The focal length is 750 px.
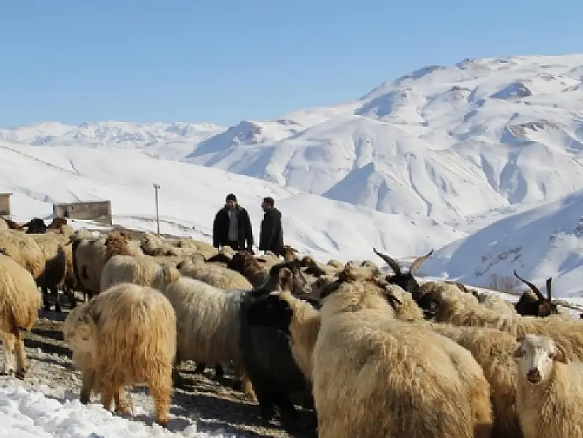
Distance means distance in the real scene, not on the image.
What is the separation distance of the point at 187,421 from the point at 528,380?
395cm

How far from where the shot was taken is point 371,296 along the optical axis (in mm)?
8377

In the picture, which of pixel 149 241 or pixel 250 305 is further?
pixel 149 241

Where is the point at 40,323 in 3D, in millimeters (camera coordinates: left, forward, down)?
(4474, 13182, 1858)

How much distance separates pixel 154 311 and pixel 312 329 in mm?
1817

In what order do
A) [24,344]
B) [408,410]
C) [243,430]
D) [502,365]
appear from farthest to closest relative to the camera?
[24,344] → [243,430] → [502,365] → [408,410]

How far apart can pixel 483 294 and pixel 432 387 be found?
7.77 metres

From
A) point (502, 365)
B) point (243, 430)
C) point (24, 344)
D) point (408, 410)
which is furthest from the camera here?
point (24, 344)

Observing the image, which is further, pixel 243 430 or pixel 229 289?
pixel 229 289

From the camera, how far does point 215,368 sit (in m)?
12.0

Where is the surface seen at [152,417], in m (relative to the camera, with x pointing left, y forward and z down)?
(1.56, 8.38, 2.23)

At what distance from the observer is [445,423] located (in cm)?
585

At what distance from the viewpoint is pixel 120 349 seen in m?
8.12

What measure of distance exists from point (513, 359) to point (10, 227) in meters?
16.8

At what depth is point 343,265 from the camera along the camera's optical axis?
1930 centimetres

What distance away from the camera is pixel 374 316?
7.55 metres

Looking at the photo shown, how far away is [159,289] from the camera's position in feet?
37.2

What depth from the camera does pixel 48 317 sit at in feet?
46.5

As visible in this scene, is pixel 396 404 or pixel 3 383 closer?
pixel 396 404

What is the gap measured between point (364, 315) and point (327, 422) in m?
1.33

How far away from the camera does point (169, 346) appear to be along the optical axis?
8.46 metres

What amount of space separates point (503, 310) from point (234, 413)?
4.50 m

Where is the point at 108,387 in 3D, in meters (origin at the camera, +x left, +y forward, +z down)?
(2.01, 8.14, 1.85)
